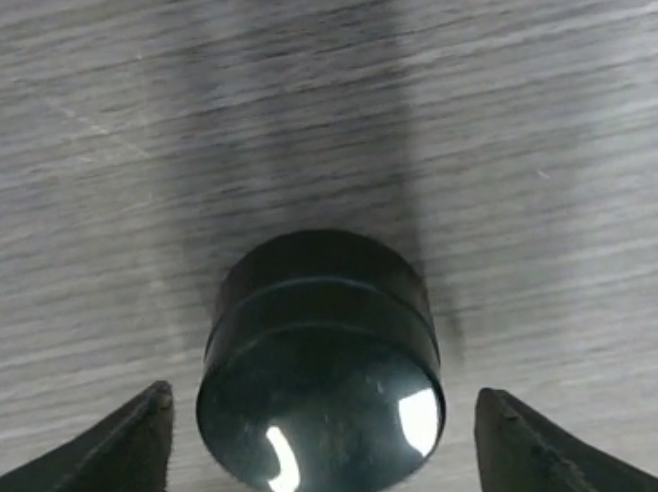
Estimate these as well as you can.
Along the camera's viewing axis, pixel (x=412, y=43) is 4.8 in out.
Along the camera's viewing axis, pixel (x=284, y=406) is 4.9 in out.
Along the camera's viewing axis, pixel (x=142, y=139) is 5.2 in out.
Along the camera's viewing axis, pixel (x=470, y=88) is 5.0 in out.
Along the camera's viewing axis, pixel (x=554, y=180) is 5.3 in out.
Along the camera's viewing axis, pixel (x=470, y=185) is 5.3 in out.
